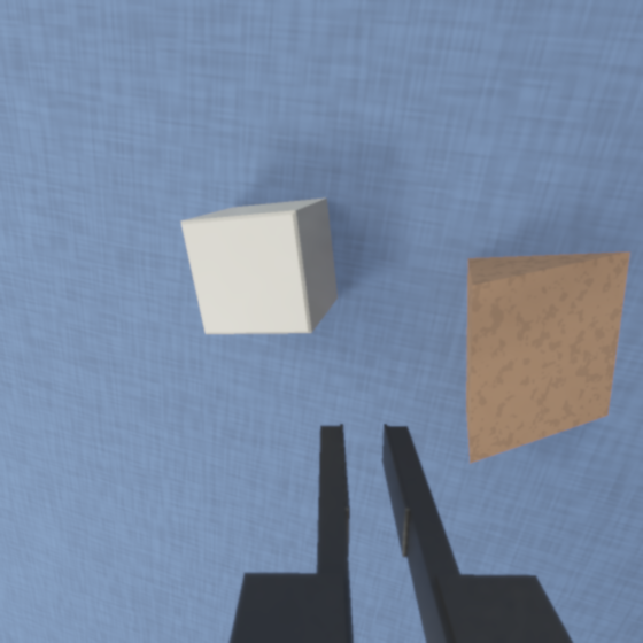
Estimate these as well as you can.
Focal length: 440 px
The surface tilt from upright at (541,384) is 55°.
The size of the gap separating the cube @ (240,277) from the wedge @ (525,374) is 0.048 meters.
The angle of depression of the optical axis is 64°.
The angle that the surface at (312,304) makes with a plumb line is 1°.
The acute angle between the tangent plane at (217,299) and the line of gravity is 90°.
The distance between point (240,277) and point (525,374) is 0.097 meters.
